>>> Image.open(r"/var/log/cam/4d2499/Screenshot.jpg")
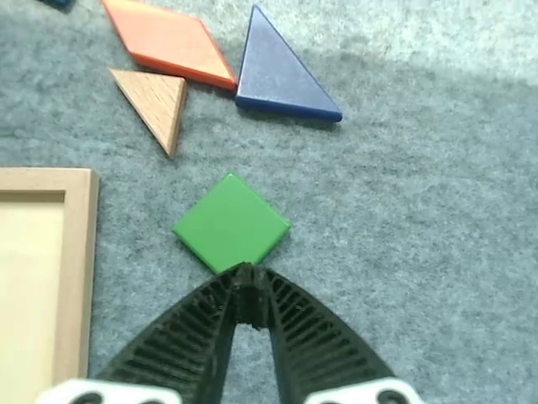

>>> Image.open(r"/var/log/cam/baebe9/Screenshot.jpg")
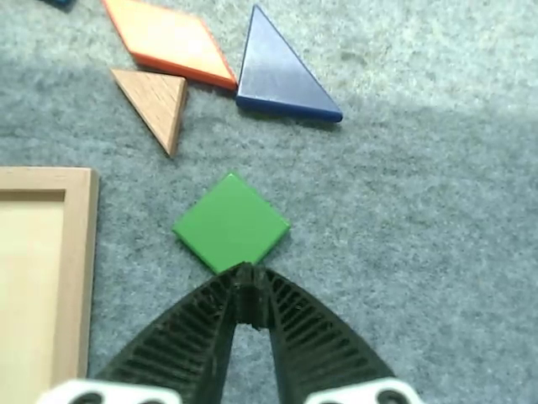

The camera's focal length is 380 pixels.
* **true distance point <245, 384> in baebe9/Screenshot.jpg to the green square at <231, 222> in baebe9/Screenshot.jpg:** 0.067 m
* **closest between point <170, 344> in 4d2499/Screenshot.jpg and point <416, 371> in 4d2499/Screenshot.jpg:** Point <170, 344> in 4d2499/Screenshot.jpg
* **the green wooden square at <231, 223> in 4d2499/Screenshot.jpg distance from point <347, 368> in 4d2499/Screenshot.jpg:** 0.086 m
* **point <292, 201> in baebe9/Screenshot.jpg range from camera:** 0.170 m
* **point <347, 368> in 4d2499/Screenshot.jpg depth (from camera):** 0.083 m
